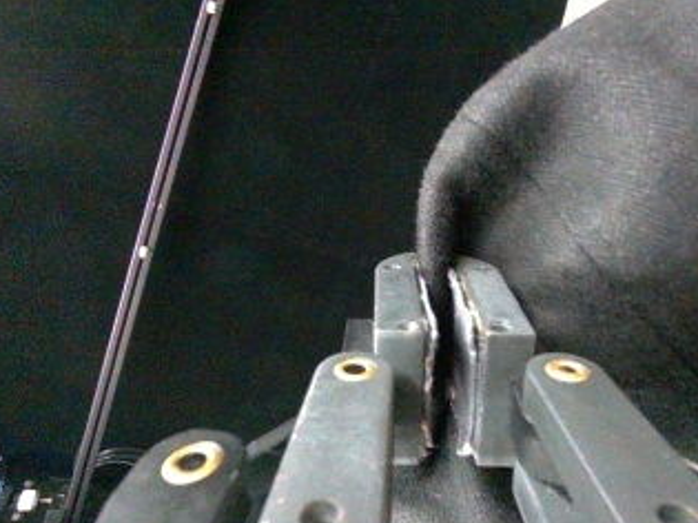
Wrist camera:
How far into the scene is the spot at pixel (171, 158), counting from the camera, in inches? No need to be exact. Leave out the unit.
40

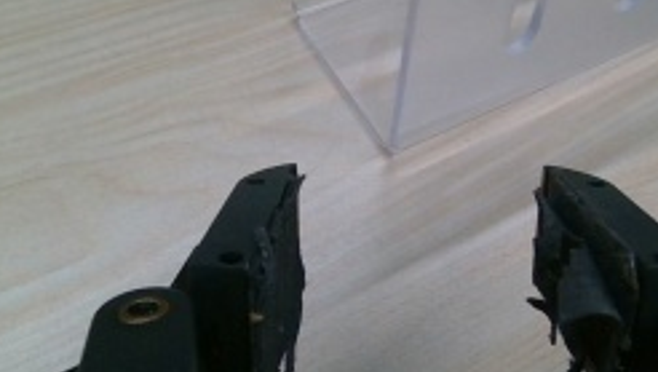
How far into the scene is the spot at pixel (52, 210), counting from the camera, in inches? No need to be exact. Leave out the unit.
6

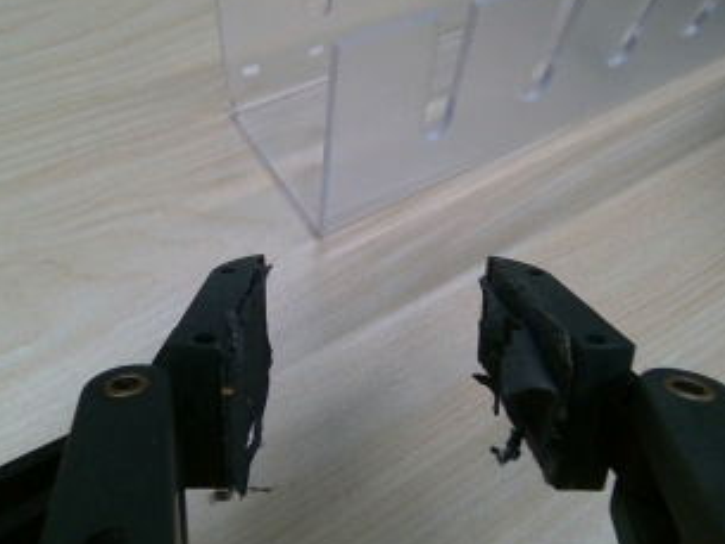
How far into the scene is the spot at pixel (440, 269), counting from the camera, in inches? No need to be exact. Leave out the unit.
7

